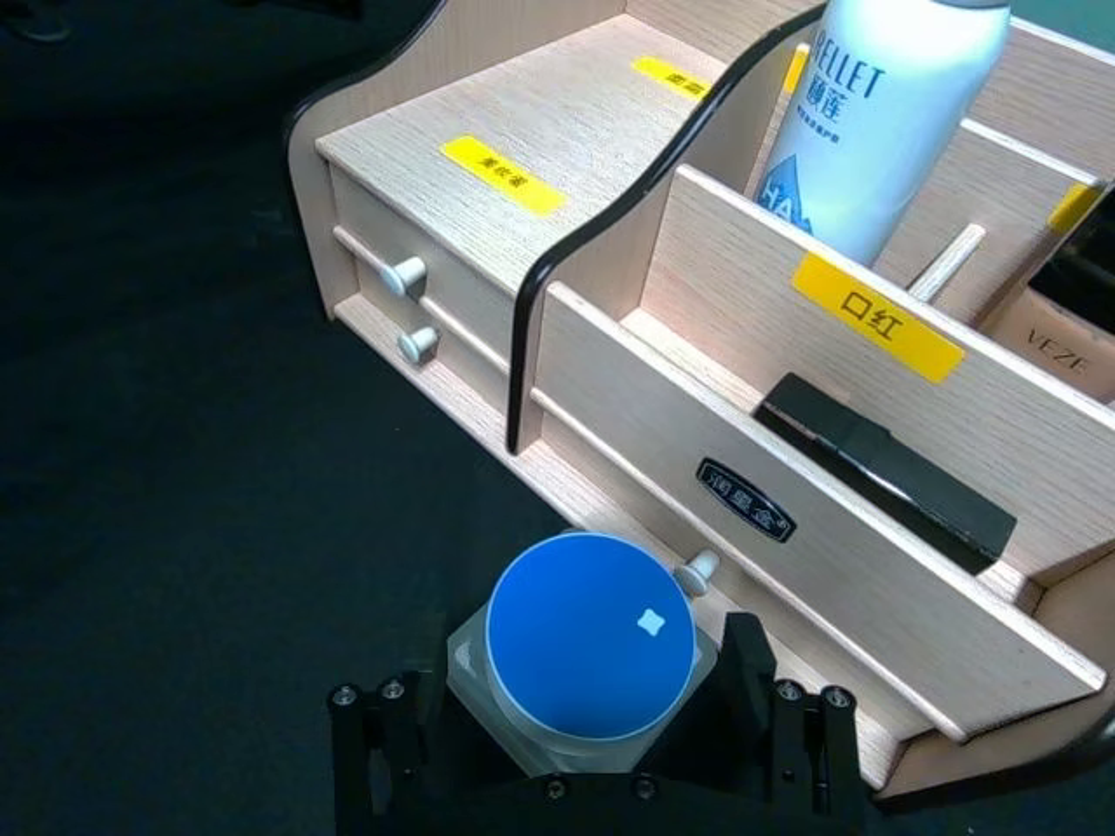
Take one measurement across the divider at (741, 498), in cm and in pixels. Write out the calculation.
Physical span ≈ 15.5 cm
Edges: (540, 353), (1035, 710)
Apparent span = √((1035 - 540)² + (710 - 353)²) = 610 px
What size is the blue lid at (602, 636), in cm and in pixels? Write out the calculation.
Physical span ≈ 5.2 cm
Edges: (486, 636), (694, 636)
Apparent span = 694 - 486 = 208 px
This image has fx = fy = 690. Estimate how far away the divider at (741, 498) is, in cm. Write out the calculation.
Depth = focal length × physical span / apparent span = 690 × 15.5 / 610 = 17.5 cm
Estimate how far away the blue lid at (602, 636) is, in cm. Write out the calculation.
Depth = focal length × physical span / apparent span = 690 × 5.2 / 208 = 17.2 cm
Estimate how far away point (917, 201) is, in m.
0.223
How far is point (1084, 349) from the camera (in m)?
0.185
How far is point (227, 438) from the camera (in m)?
0.258
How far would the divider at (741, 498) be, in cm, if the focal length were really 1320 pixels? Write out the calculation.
Depth = focal length × physical span / apparent span = 1320 × 15.5 / 610 = 33.5 cm
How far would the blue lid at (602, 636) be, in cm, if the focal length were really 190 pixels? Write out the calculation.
Depth = focal length × physical span / apparent span = 190 × 5.2 / 208 = 4.8 cm
